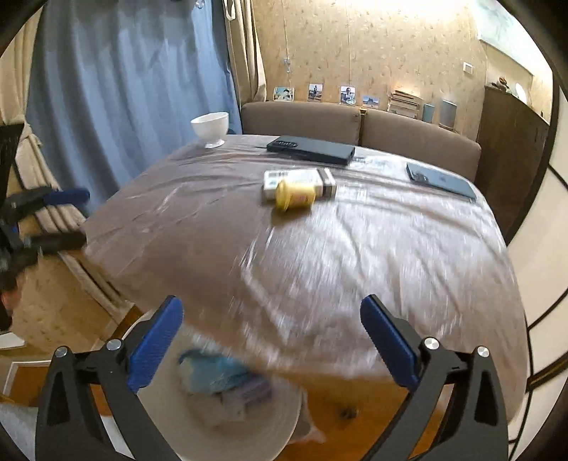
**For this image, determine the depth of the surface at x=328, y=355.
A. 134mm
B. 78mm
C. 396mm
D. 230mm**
A

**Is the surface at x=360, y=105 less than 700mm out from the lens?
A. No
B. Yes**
A

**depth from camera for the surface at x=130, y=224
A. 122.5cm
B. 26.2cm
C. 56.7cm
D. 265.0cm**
B

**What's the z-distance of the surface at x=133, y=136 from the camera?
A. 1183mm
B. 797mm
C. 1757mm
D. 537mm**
B

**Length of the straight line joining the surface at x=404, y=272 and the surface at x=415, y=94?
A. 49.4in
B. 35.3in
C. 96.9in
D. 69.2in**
D

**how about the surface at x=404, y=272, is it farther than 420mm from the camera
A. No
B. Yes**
A

